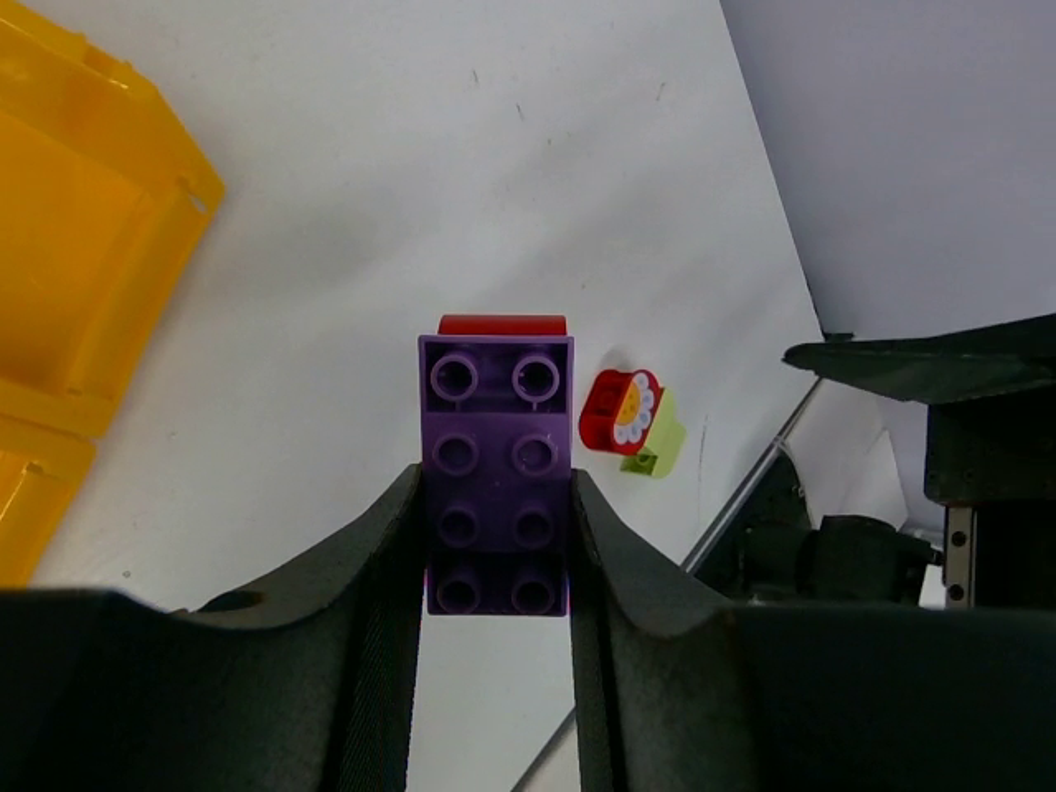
Question: How much jaw opening does the purple lego at x=497, y=391 require, in mm? Format: JSON
Answer: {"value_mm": 30}

Question: What's the physical length of the purple lego at x=497, y=391, in mm? Format: JSON
Answer: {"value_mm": 58}

